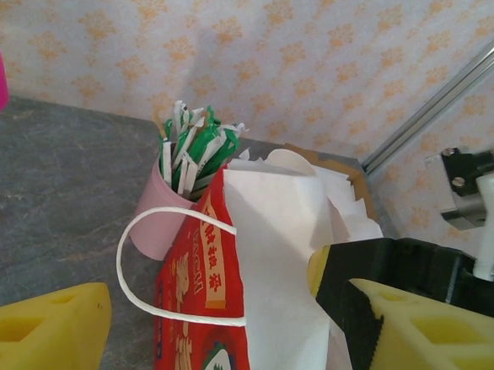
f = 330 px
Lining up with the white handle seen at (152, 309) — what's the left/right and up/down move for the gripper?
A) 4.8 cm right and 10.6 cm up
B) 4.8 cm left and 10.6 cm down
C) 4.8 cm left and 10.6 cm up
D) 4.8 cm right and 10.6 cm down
B

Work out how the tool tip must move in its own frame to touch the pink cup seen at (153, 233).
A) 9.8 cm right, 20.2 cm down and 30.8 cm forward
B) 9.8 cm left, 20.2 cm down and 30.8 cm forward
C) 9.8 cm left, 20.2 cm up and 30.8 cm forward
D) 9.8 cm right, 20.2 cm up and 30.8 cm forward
B

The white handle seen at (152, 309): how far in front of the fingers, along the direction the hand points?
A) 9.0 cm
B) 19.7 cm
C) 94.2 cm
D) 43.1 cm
A

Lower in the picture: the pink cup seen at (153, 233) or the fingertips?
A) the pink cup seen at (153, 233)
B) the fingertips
B

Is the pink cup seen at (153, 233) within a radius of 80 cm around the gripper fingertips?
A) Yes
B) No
A

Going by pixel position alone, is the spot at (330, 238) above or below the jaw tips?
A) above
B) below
A

